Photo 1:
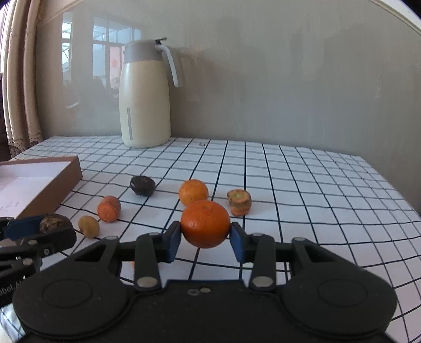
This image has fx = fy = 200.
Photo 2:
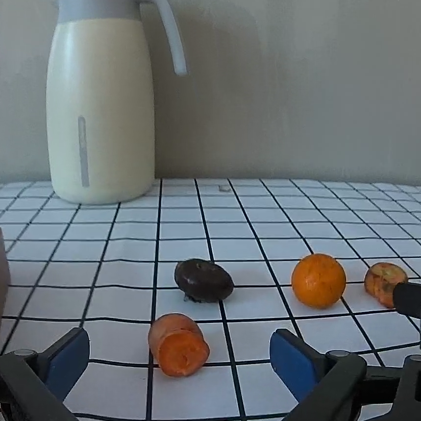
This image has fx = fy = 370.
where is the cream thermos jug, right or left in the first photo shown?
Left.
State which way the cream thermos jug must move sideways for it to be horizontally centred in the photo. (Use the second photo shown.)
Right.
